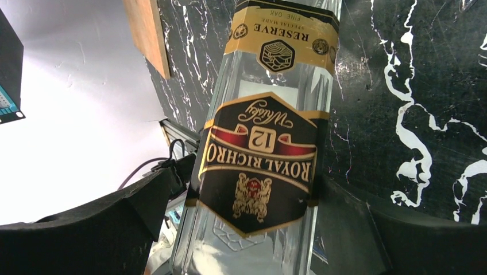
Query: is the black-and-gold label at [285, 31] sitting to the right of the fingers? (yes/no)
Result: yes
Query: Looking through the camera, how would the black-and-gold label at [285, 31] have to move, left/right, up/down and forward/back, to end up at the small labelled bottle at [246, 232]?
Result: left by 0.021 metres; down by 0.098 metres; back by 0.021 metres
